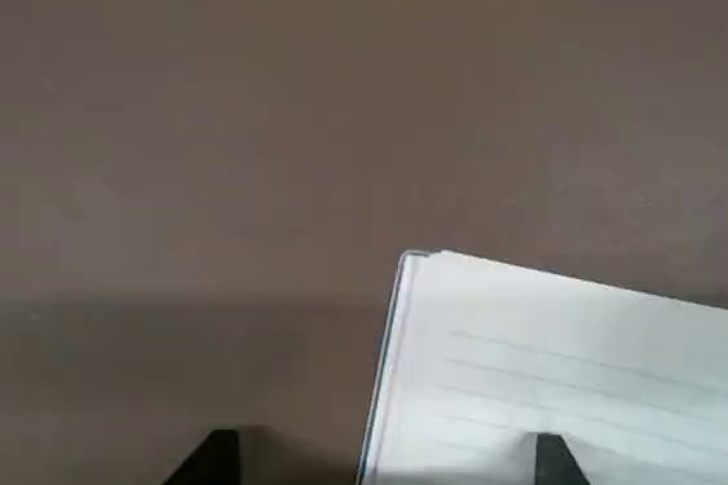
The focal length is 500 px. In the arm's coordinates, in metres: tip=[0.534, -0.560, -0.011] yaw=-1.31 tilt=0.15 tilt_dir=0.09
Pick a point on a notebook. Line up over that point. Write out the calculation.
Notebook: at (582, 398)
Where the gripper would land: (389, 438)
Offset right in the image ≈ 0.055 m
Offset up in the image ≈ 0.015 m
Image right, in the arm's axes = (cos(yaw), sin(yaw)) = (cos(-1.31), sin(-1.31)) = (0.258, -0.966)
Image up, in the arm's axes = (-sin(yaw), cos(yaw)) = (0.966, 0.258)
Move = offset right * image right + offset up * image up = 0.055 * (0.258, -0.966) + 0.015 * (0.966, 0.258) = (0.029, -0.049) m
Goal = tip + move = (0.534, -0.560) + (0.029, -0.049) = (0.563, -0.609) m
Distance to move = sqrt(0.029^2 + (-0.049)^2) = 0.057 m
Lined up before the move (within 0.02 m)? 0.057 >= 0.02, so no
